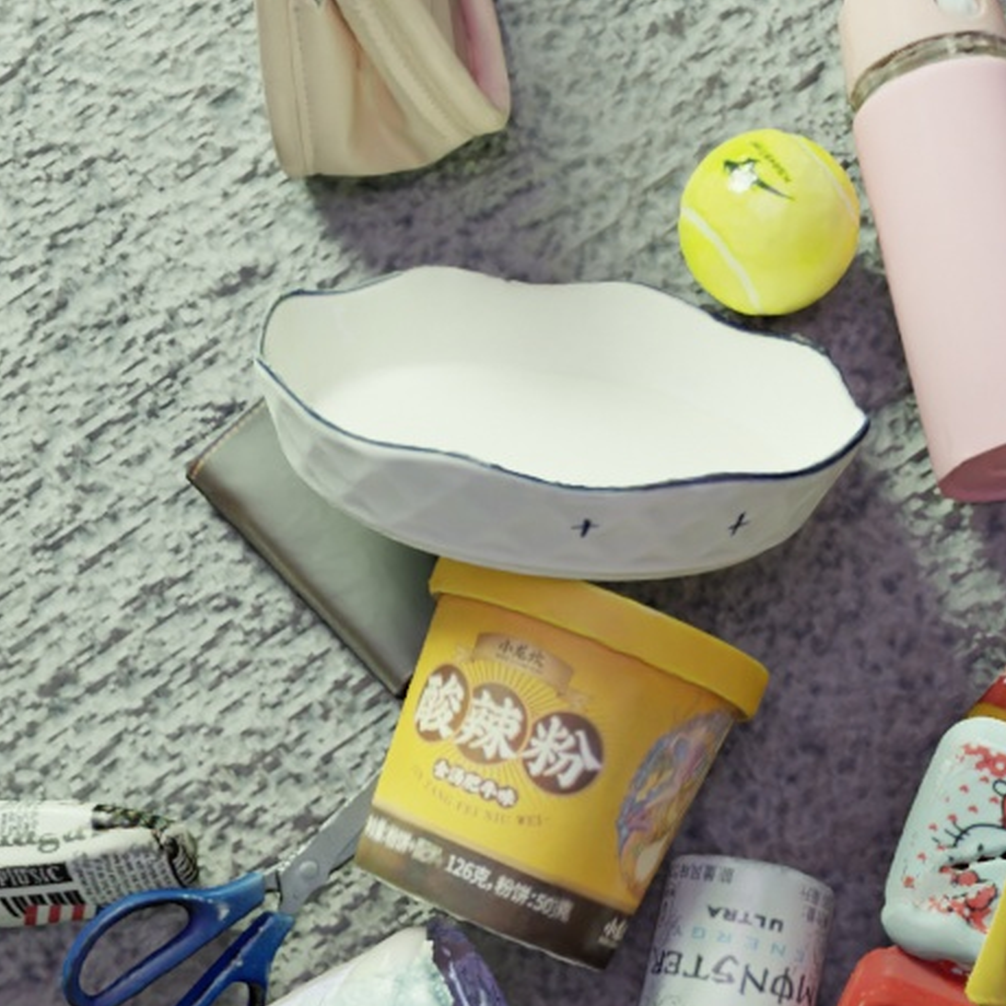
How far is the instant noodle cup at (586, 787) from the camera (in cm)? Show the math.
Endpoints: (618, 593), (482, 928)
Real size ≈ 12.1 cm
Apparent size = √((618 − 482)² + (928 − 593)²) = 362 px
Focal length ≈ 2010 px
Depth = focal length × real size ÷ apparent size = 2010 × 12.1 ÷ 362 = 67.2 cm
